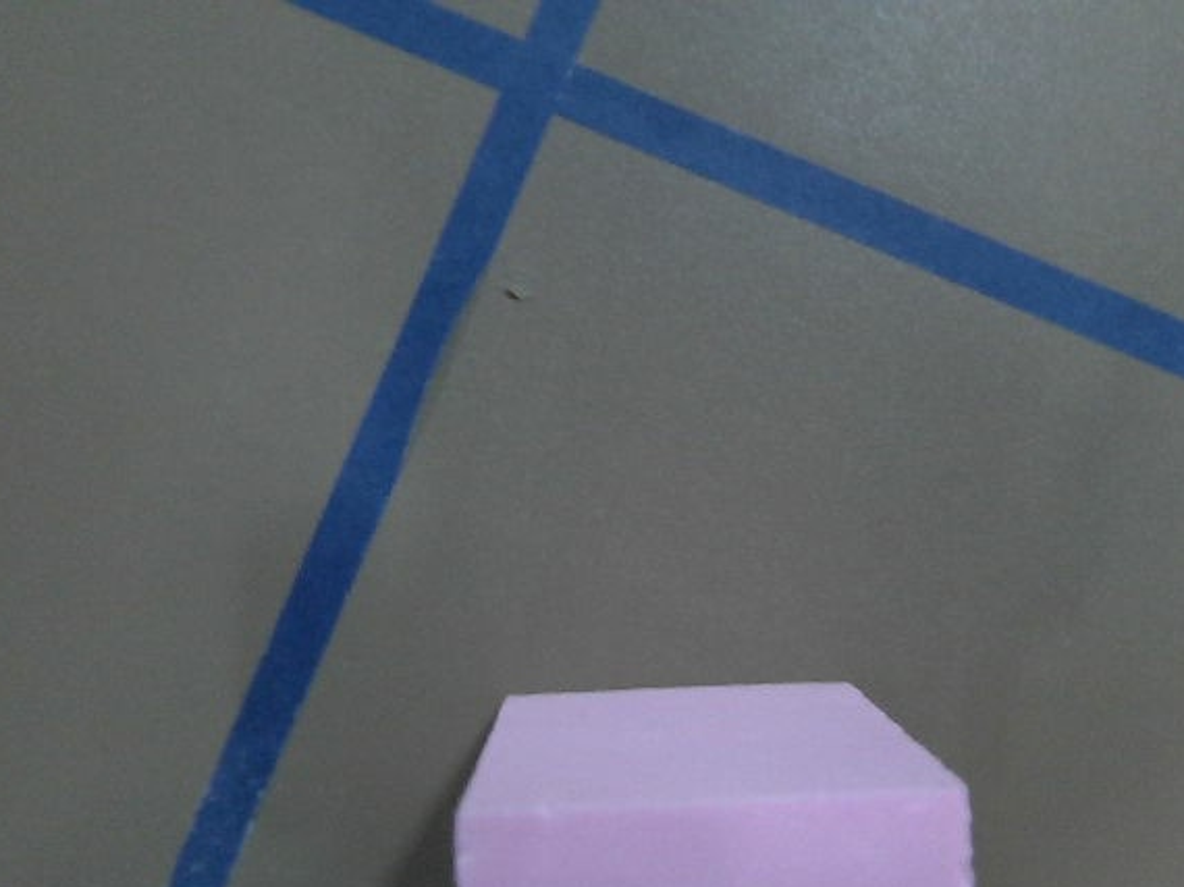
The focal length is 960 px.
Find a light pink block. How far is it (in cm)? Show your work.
Position in the image: (721, 840)
Edges: (458, 840), (969, 840)
Span in the image = 969 - 458 = 511 px
Physical span ~ 6.2 cm
Distance = focal length * physical span / span in the image = 960 * 6.2 / 511 = 11.6 cm
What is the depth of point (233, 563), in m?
0.171
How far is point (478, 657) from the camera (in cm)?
17.3
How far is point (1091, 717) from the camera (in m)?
0.180
